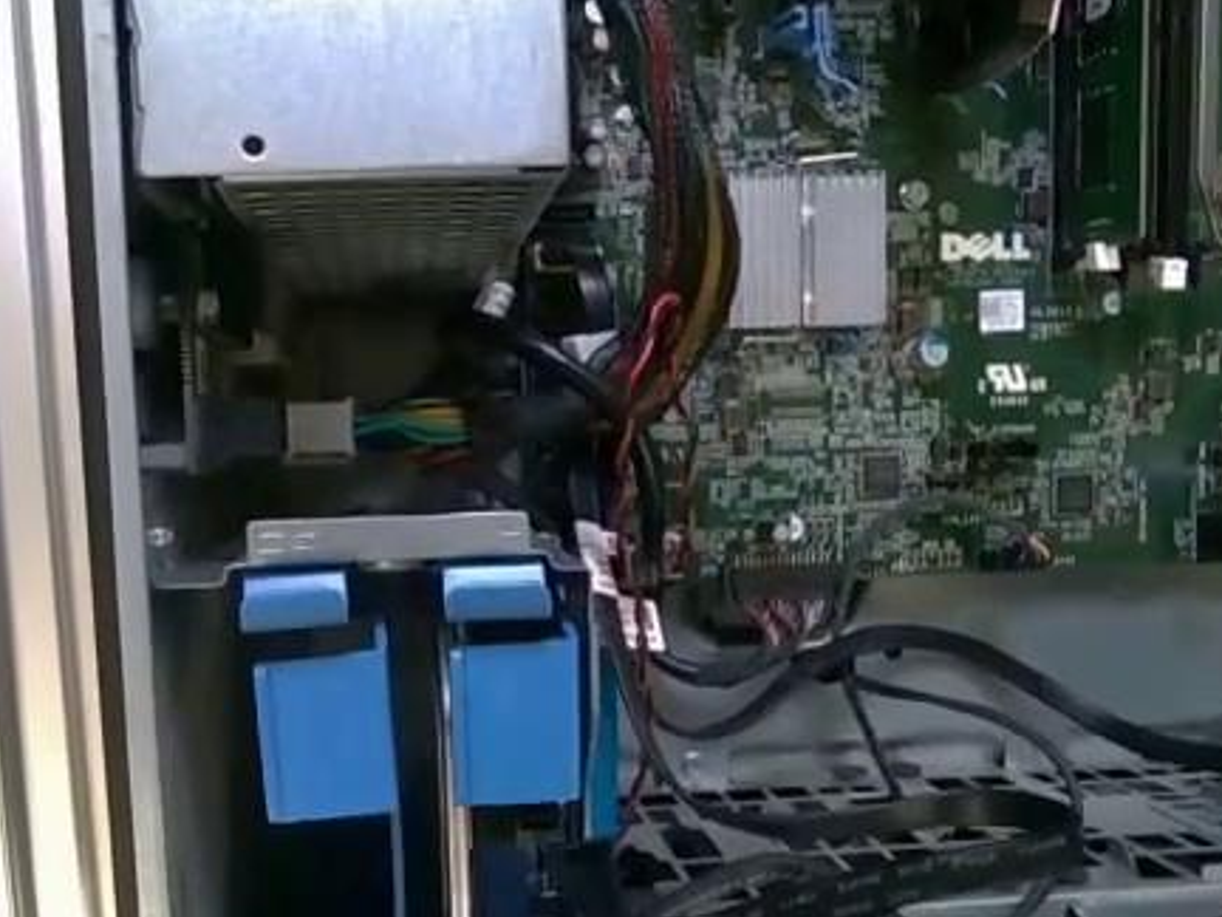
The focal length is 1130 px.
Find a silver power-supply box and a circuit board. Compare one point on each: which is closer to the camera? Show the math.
Silver power-supply box: at (352, 15), depth ≈ 15.8 cm
Circuit board: at (1132, 406), depth ≈ 32.2 cm
Depths: 15.8 < 32.2
Closer to the camera: silver power-supply box
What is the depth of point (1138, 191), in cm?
28.4
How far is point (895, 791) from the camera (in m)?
0.315
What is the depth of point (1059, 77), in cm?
30.5
